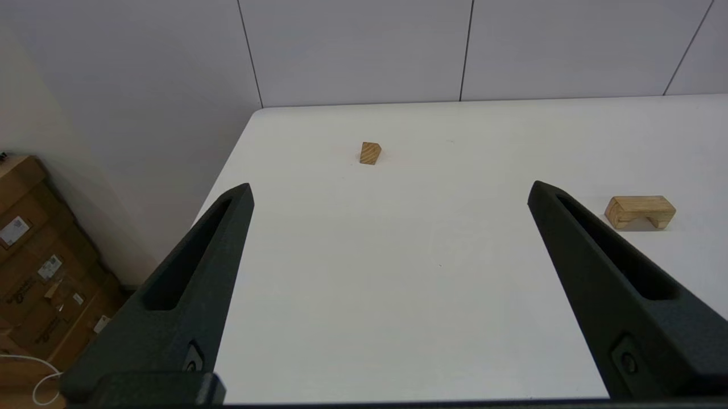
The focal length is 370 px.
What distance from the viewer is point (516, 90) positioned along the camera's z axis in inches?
28.41

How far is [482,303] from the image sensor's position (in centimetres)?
37.6

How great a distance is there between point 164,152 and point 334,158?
0.462 m

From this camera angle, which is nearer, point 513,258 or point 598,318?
point 598,318

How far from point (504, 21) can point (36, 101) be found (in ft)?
3.242

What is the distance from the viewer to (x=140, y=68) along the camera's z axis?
0.689 metres

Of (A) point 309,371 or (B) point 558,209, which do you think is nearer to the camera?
(B) point 558,209

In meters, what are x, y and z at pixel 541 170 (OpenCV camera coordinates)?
(0.257, -0.058, 0.547)

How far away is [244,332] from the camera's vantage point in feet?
1.176

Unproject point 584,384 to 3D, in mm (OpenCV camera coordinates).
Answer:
(183, 150, 310)

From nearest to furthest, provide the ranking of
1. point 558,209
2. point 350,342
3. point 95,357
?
1. point 95,357
2. point 558,209
3. point 350,342

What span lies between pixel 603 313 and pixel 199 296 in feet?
0.304

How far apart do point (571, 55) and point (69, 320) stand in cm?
140.4

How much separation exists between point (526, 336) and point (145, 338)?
0.352 metres

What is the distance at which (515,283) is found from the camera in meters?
0.393

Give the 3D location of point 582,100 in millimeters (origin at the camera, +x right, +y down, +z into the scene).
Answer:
(424, -218, 724)

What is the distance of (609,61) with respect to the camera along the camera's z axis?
68.2cm

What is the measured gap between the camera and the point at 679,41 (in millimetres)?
660

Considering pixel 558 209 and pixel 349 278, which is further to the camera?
pixel 349 278

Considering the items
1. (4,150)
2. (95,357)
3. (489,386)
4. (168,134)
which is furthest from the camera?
(4,150)

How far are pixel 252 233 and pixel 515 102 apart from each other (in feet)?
1.851

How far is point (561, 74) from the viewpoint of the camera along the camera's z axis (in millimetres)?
701

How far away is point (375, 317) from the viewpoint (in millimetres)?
367
